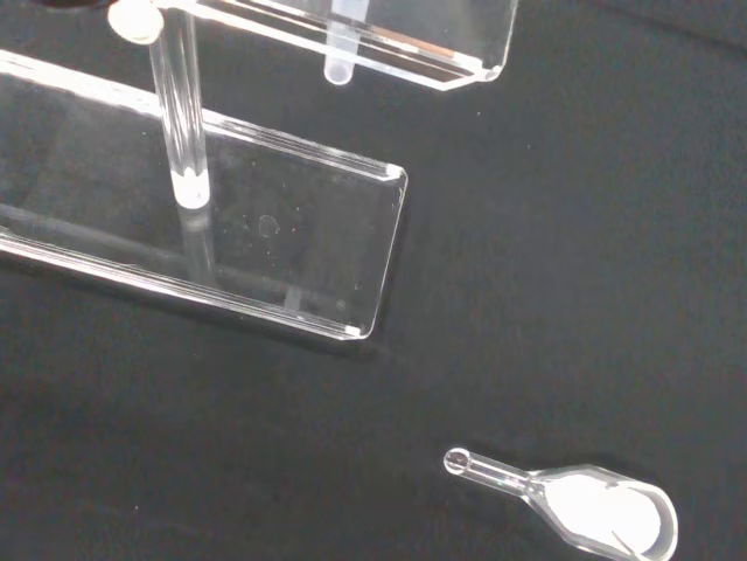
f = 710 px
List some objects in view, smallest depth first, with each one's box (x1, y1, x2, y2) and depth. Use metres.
- translucent plastic tube: [324, 0, 370, 85]; 0.246 m
- white powder: [546, 475, 661, 553]; 0.320 m
- glass weighing funnel: [444, 448, 678, 561]; 0.320 m
- white powder: [172, 167, 210, 209]; 0.330 m

